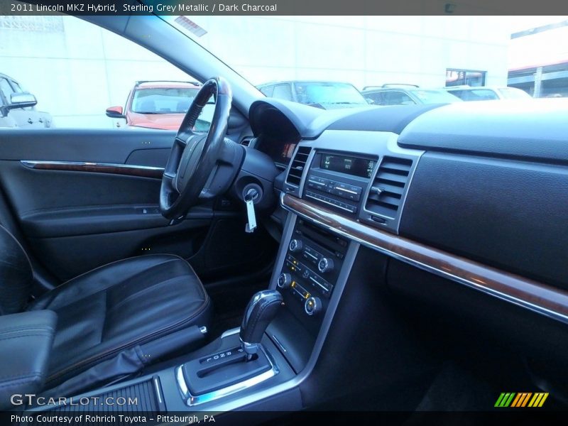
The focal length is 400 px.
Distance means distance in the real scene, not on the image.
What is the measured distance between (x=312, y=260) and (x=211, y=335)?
0.69 m

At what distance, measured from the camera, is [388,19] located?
2.77 meters

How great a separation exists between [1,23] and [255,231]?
183cm

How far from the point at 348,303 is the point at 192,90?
1.53 m

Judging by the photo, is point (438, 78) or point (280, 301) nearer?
point (280, 301)

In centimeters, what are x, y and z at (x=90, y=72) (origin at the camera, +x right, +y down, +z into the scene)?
(-206, -150, 421)

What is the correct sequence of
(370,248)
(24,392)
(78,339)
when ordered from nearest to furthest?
(24,392), (370,248), (78,339)

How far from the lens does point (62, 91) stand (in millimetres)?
3783

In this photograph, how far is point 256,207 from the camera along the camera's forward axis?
169 cm

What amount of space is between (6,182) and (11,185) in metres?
0.02

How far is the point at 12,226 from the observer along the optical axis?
1746mm

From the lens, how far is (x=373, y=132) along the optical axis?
46.9 inches

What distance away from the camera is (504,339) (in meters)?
0.91

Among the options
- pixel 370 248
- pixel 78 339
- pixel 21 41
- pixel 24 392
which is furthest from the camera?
pixel 21 41

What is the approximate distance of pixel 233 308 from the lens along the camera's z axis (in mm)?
1981

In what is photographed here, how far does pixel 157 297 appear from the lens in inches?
54.1

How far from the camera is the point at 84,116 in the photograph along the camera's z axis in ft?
9.18

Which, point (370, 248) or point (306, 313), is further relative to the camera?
point (306, 313)

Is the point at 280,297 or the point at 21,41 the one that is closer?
the point at 280,297

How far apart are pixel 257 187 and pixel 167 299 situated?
1.89ft

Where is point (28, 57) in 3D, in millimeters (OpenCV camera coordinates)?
(-2093, -1272, 3242)

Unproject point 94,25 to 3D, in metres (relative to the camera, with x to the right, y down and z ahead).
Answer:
(-0.87, -0.87, 1.82)

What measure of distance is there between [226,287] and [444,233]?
1381 mm
